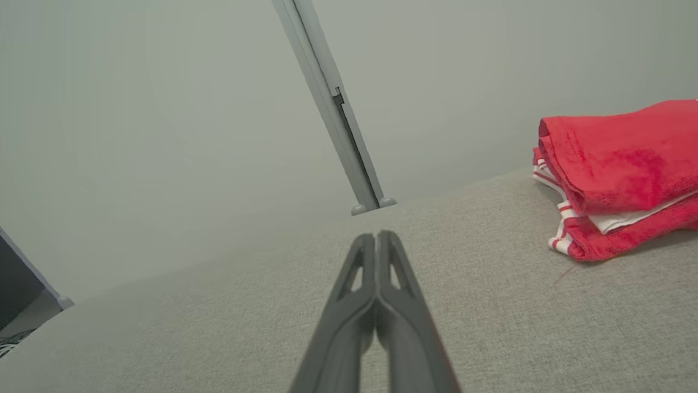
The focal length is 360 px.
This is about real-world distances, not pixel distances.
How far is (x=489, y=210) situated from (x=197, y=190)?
718mm

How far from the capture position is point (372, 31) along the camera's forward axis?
0.69 metres

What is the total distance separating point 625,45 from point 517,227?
0.55 m

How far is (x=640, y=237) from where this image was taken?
23.5cm

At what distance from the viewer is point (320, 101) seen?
0.76 meters

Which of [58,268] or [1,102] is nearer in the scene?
[1,102]

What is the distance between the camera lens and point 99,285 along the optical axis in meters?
1.03

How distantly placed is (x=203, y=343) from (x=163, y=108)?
63.1 centimetres

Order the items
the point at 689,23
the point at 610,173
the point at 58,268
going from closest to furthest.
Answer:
the point at 610,173 < the point at 689,23 < the point at 58,268

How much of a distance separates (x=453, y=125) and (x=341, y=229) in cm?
40.3

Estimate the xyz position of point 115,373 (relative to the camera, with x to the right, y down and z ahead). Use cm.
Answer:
(-22.6, 17.1, 35.0)

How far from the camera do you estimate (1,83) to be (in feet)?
2.69

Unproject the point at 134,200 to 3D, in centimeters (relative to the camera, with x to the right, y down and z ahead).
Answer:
(-52.3, 0.9, 90.7)

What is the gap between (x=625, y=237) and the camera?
0.24 meters

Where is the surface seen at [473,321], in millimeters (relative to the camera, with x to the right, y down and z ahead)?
(84, 85, 238)

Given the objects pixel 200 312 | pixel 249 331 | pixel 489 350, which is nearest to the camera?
pixel 489 350

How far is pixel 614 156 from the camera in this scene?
0.895 feet

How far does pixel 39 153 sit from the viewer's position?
882 mm

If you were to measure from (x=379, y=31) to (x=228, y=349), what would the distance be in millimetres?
600

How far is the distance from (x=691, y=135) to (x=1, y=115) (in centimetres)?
122.1

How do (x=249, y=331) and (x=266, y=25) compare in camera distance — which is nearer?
(x=249, y=331)

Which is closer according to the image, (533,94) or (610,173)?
(610,173)

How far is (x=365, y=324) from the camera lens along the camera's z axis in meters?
0.07
